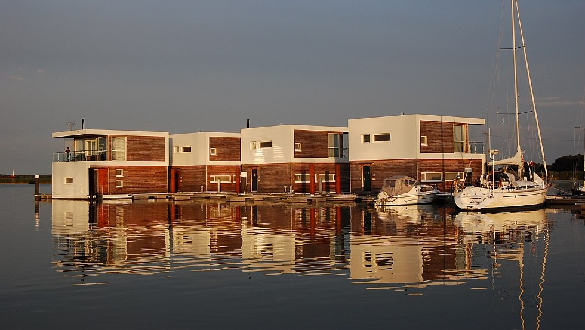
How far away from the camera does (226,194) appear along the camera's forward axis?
53.2 m

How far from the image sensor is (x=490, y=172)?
40406mm

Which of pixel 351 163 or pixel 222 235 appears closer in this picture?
pixel 222 235

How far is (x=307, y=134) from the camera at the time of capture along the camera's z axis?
53875mm

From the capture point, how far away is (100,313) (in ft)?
37.3

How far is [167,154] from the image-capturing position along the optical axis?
5866 centimetres

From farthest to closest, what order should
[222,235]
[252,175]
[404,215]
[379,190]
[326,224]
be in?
1. [252,175]
2. [379,190]
3. [404,215]
4. [326,224]
5. [222,235]

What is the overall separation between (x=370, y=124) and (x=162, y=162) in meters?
20.0

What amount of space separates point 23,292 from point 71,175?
45602 mm

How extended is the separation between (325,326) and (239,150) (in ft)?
172

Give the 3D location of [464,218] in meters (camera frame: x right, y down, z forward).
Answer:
(8.29, 2.59, 31.61)

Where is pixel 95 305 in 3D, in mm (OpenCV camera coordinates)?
(-3603, 2562, 11984)

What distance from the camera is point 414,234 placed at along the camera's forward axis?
24.0 m

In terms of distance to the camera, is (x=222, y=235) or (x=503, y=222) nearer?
(x=222, y=235)

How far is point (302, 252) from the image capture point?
1919 cm

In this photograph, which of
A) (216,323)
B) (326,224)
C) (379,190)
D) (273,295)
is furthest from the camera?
(379,190)

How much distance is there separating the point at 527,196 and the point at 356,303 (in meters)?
28.7

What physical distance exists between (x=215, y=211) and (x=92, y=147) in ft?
72.8

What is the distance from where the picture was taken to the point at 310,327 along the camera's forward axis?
406 inches

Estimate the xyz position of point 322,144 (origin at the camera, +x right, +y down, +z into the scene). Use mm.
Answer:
(2515, -1743, 54750)

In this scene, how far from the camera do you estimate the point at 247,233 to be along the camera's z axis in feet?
82.3

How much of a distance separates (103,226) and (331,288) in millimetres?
17996

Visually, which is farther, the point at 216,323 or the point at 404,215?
the point at 404,215
